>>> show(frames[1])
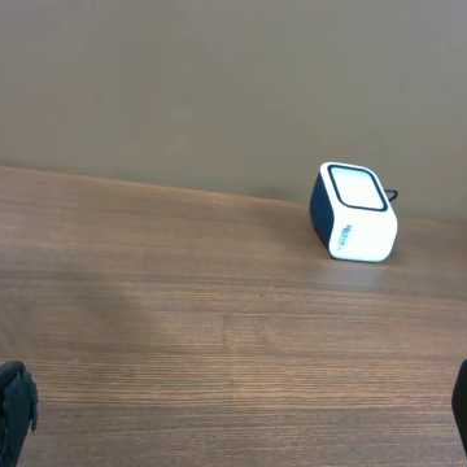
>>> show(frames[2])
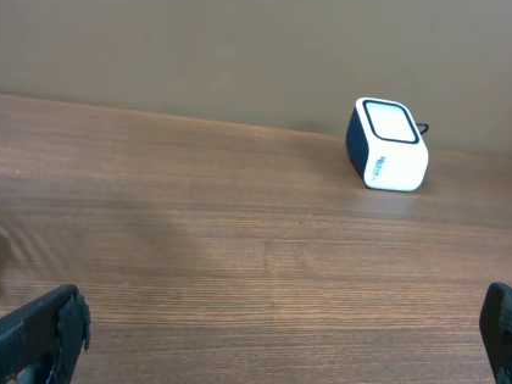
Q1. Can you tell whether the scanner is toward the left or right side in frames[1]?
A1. right

